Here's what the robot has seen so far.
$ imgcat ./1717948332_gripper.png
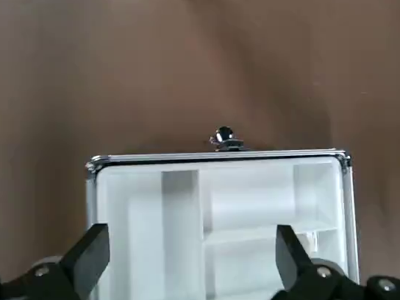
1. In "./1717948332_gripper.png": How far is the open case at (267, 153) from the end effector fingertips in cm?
13.2 centimeters
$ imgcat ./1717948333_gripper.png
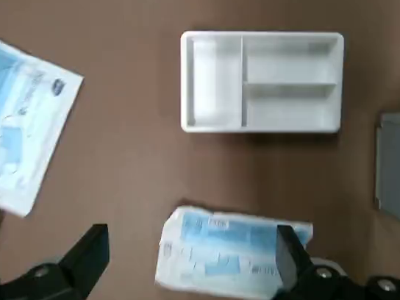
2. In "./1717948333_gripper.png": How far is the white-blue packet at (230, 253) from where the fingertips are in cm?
34.1 centimeters
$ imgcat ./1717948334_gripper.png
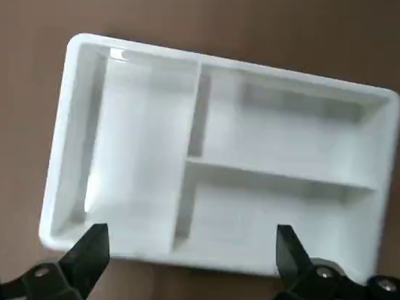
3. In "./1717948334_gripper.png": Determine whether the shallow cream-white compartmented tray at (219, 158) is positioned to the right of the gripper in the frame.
yes
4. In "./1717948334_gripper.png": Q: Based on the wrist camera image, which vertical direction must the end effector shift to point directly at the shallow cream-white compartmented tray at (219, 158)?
up
